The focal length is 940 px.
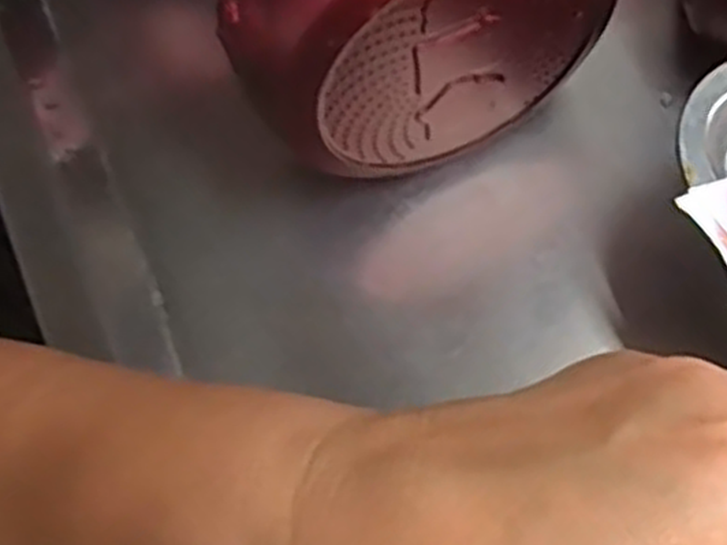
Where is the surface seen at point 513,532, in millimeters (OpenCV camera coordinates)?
(27, 46, 164)

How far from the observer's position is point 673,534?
158 millimetres

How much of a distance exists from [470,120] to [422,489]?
8.76 inches

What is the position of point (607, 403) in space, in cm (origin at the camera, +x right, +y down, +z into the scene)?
(4.9, 2.6, 18.3)

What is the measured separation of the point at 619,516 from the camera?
16.1cm

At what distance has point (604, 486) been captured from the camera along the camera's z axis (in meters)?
0.165

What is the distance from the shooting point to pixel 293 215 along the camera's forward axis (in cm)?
38.8

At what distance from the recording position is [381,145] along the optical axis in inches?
13.96

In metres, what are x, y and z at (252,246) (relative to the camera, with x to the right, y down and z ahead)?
(-0.042, -0.010, 0.387)

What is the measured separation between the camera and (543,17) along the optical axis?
12.95 inches

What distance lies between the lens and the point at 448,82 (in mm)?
340

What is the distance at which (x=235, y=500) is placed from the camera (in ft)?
0.622

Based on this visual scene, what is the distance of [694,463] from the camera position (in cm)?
16.3
